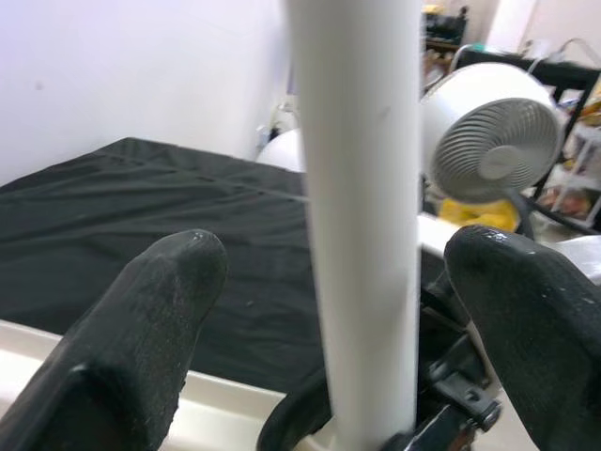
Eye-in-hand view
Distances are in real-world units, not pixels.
Input: I'd like to know the distance between the point at x=345, y=20 and the point at x=392, y=436.
Output: ~126 mm
Input: depth from camera for the point at x=488, y=427
Output: 141 mm or so.
Input: Would you say the point at x=259, y=357 lies more than 500 mm from where the camera is? True or false?
Output: false
Input: What's the distance between the point at x=488, y=427 and the point at x=259, y=357?
Output: About 246 mm.
Input: How far does the camera sit from the point at x=550, y=390?
Output: 67 mm from the camera.
Input: More than 190 mm between the camera and the point at x=390, y=78? True or false?
Output: false
